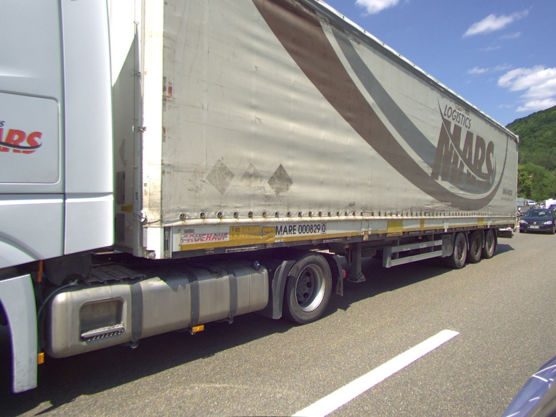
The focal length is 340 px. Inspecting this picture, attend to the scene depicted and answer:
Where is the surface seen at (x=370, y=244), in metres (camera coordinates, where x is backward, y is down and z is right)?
(-6.68, 0.67, 1.76)

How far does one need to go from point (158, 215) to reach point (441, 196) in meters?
6.22

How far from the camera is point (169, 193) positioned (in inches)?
121

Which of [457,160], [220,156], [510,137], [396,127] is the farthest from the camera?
[510,137]

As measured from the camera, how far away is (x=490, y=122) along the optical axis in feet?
32.1

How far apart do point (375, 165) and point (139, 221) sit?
365cm

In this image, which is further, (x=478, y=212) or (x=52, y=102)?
(x=478, y=212)

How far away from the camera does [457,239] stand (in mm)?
8326

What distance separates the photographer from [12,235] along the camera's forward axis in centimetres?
227

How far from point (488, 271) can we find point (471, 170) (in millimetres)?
2413

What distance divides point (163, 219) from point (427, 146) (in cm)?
567

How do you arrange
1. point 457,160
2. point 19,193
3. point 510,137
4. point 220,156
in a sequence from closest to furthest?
point 19,193 → point 220,156 → point 457,160 → point 510,137

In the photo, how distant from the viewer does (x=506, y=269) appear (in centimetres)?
836

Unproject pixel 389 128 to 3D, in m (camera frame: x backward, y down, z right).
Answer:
(-5.77, -1.28, 1.84)

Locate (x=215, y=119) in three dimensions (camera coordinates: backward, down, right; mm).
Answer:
(-3333, -841, -610)

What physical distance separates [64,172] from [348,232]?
3.63 meters

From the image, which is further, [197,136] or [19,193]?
[197,136]

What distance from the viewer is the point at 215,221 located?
333 centimetres

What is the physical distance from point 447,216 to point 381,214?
283 cm

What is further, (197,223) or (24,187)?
(197,223)

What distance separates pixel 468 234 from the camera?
9.12 m

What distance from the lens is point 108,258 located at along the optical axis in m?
4.48

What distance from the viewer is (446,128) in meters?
7.57
